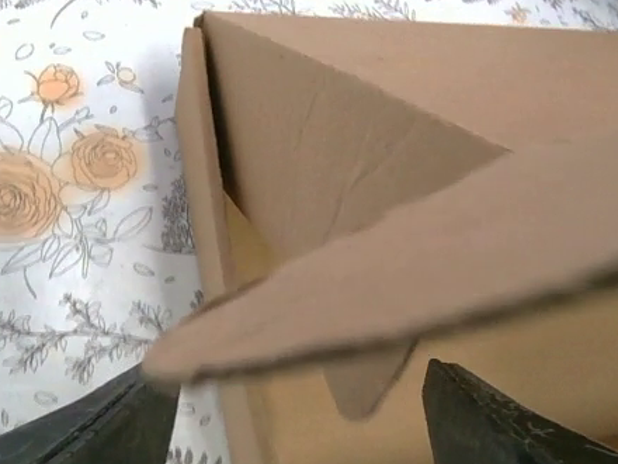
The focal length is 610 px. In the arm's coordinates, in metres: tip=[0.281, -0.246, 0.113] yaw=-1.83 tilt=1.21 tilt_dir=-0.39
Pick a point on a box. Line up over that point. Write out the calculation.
Box: at (343, 114)
Going straight down, the gripper lands at: (242, 408)
Gap right in the image: about 0.006 m
Gap up in the image: about 0.066 m
Image right, in the arm's axes = (cos(yaw), sin(yaw)) = (cos(-1.83), sin(-1.83)) = (-0.256, -0.967)
Image up, in the arm's axes = (-sin(yaw), cos(yaw)) = (0.967, -0.256)
Move = gap right * image right + gap up * image up = 0.006 * (-0.256, -0.967) + 0.066 * (0.967, -0.256) = (0.062, -0.023) m
New position = tip + move = (0.281, -0.246) + (0.062, -0.023) = (0.343, -0.269) m
Distance to move = sqrt(0.062^2 + (-0.023)^2) = 0.066 m
Already lined up (within 0.02 m)? 0.066 >= 0.02, so no
